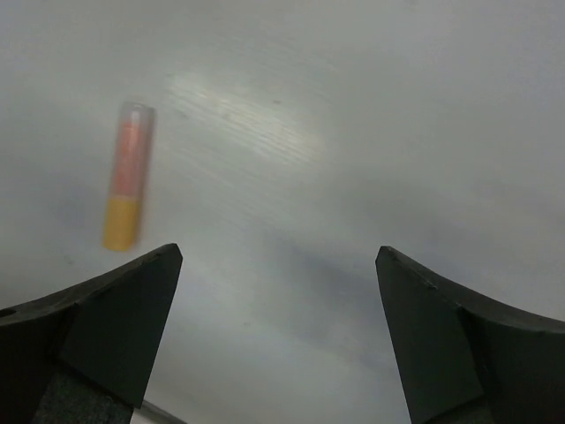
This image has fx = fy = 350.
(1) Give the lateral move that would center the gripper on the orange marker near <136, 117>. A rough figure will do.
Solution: 5 in to the left
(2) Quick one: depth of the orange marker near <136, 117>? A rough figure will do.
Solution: ~11 in
